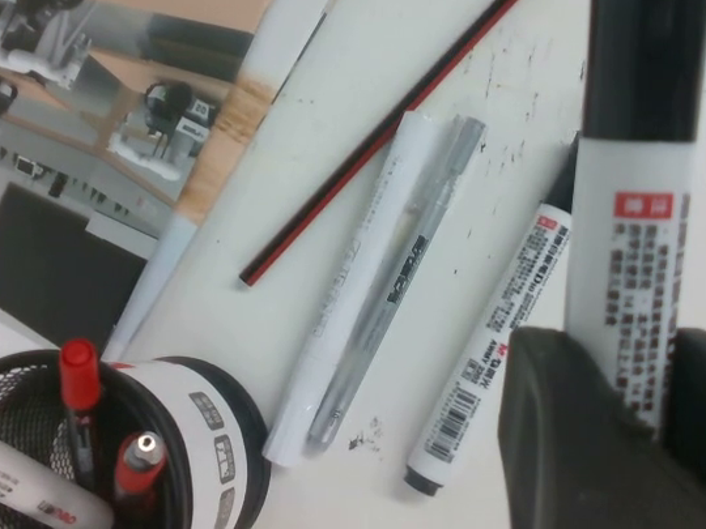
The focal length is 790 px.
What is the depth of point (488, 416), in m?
0.282
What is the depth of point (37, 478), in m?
0.212
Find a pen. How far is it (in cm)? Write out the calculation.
Position in the image: (377, 316)
Edges: (312, 445), (476, 120)
Apparent span = sqrt((476 - 312)**2 + (445 - 120)**2) = 364 px
Real span ~ 13.5 cm
Depth = focal length * real span / apparent span = 790 * 13.5 / 364 = 29.3 cm
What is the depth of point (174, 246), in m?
0.309
